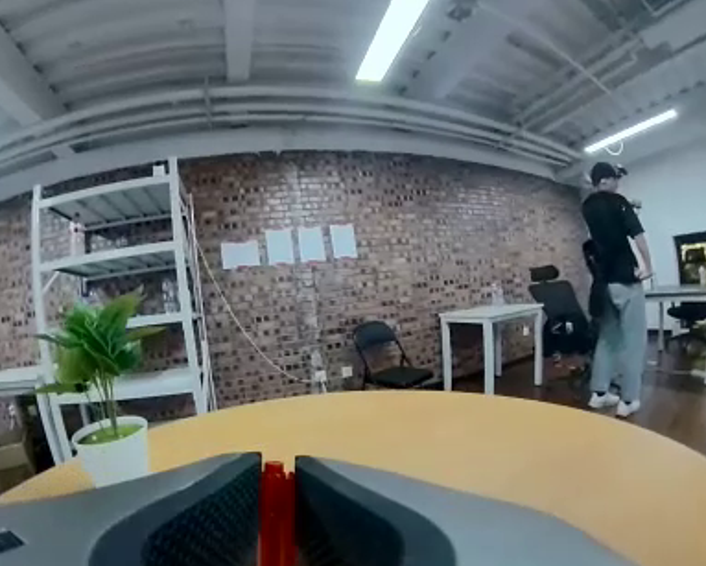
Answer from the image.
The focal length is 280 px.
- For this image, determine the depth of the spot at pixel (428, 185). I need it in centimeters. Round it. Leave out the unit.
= 276
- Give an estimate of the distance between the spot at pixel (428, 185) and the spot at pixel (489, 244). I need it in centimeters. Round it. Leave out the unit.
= 90
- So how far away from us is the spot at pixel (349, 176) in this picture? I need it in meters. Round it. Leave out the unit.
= 2.42
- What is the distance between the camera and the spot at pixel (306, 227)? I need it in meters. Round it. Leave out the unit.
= 2.20
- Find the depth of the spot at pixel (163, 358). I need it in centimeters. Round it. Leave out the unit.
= 169
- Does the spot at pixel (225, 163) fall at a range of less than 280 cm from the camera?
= Yes
